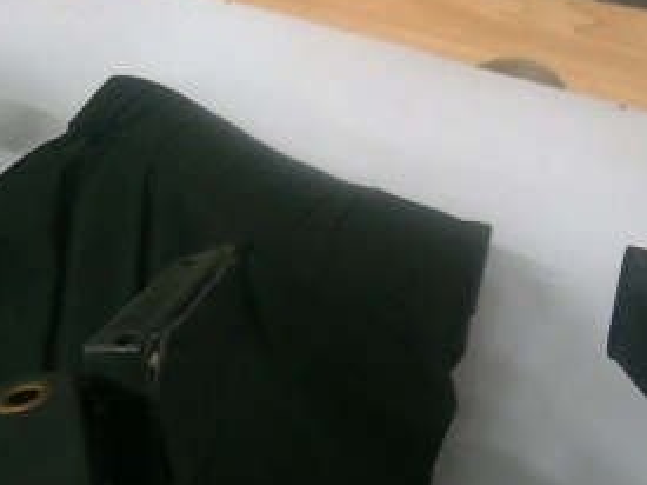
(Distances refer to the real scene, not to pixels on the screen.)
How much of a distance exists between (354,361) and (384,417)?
0.013 meters

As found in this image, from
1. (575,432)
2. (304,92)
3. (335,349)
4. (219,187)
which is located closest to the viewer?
(335,349)

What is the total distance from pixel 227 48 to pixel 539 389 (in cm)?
20.8

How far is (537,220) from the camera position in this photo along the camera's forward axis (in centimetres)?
16.8

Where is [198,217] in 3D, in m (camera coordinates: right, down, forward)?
(-0.036, -0.007, 0.153)

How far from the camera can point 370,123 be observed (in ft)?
0.681

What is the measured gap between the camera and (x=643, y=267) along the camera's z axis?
0.269 ft

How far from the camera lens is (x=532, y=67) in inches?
9.40

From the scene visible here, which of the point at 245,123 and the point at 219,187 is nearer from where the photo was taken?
the point at 219,187

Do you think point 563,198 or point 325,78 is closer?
point 563,198

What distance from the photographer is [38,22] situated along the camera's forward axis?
298 mm

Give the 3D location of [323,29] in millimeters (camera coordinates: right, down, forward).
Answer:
(1, -103, 249)

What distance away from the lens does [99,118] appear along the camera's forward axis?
0.188 meters

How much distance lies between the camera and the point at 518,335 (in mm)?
147

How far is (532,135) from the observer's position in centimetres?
18.9

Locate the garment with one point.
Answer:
[267,276]

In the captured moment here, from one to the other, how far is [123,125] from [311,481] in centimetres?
13.8

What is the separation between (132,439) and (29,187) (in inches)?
5.67
